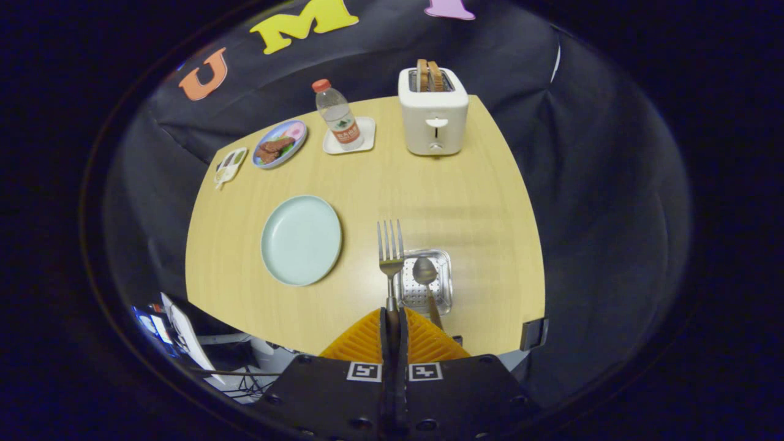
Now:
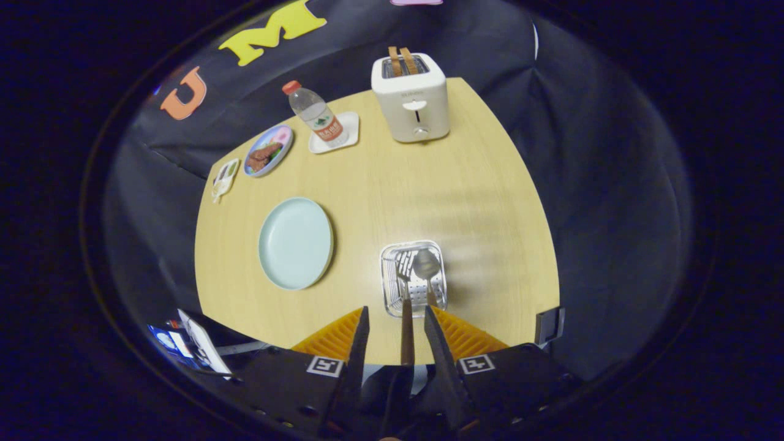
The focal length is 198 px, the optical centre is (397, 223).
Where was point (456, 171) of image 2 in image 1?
[463, 187]
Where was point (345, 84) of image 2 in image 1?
[364, 87]
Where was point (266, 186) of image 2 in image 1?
[273, 179]
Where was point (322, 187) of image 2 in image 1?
[333, 188]
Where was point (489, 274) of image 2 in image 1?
[483, 283]
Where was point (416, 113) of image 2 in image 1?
[436, 129]
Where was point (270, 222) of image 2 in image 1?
[276, 217]
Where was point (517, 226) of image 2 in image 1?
[512, 243]
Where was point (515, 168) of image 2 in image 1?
[517, 189]
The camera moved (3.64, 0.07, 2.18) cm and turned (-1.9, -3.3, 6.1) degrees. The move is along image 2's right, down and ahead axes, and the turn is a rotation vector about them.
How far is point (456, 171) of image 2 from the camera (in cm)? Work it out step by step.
In image 1: (463, 187)
Lens distortion: too large to triangulate
Depth by eye ≈ 36.4 cm
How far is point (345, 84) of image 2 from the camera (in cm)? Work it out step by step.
In image 1: (364, 87)
Lens distortion: too large to triangulate
Depth by eye ≈ 50.5 cm
